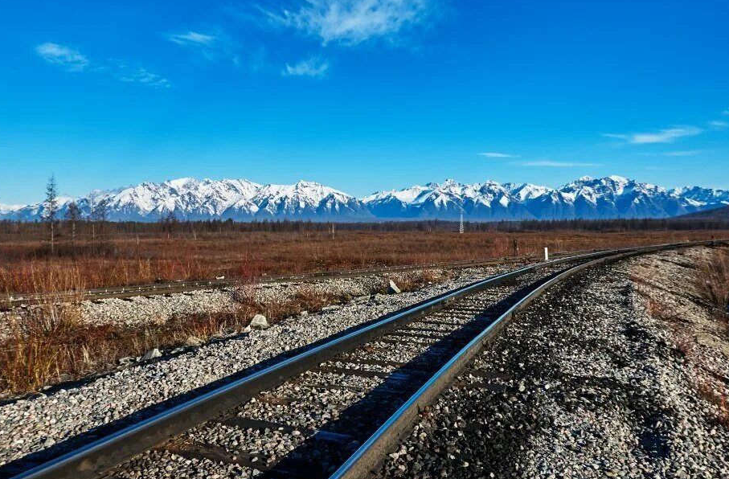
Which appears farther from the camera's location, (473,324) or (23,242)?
(23,242)

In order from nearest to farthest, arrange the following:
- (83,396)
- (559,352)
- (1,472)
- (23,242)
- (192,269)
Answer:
(1,472) < (83,396) < (559,352) < (192,269) < (23,242)

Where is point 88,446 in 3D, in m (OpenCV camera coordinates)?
(-1.95, 1.47, 3.34)

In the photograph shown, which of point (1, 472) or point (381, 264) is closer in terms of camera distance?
point (1, 472)

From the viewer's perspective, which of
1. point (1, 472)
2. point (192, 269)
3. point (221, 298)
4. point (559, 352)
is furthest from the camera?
point (192, 269)

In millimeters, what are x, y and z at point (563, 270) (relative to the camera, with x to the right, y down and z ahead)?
(8094, 1274, 19507)

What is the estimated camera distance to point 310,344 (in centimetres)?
730

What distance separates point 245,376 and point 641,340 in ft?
21.2

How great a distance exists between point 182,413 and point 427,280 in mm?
14249

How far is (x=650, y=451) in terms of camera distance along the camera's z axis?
401cm

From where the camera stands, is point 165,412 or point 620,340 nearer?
point 165,412

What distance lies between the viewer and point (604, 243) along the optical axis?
5595cm

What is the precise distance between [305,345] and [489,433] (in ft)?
11.9

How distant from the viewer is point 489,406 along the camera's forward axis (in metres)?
4.77

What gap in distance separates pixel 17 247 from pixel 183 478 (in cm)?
5149

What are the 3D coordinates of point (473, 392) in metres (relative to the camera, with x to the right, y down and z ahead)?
(1.17, 1.65, 5.13)

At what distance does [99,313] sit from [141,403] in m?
8.21

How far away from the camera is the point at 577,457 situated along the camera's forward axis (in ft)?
12.4

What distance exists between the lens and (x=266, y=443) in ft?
12.4

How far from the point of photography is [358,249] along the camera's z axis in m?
39.9

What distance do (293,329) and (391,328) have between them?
1.78 m

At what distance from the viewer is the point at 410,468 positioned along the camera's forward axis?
136 inches

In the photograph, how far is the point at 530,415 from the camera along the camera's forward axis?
15.1 feet
